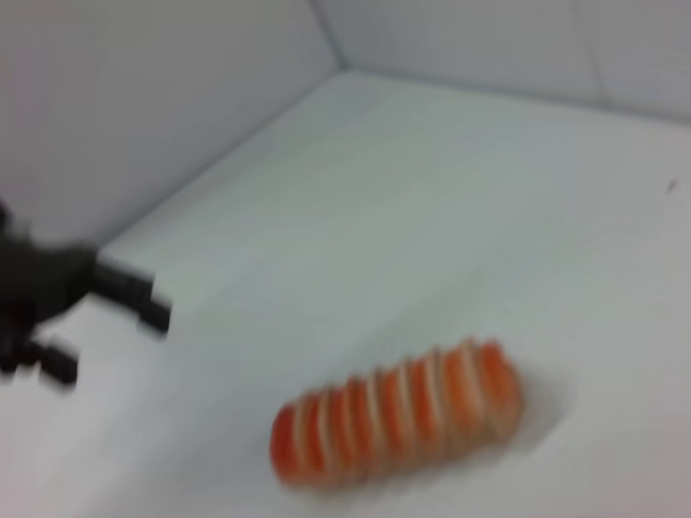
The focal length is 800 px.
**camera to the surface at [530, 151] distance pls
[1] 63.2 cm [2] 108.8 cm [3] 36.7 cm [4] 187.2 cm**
1

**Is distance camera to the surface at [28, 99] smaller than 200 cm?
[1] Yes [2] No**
1

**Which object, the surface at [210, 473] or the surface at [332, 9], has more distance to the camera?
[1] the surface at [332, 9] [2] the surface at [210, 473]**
1

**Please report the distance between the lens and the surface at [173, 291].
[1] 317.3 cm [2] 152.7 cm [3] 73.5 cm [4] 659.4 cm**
3

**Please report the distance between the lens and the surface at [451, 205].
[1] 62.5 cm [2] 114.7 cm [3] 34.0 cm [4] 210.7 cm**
1

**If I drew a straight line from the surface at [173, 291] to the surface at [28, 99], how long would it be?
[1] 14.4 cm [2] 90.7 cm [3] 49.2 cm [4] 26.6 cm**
4

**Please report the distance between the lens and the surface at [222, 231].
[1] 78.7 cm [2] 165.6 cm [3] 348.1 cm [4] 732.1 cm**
1

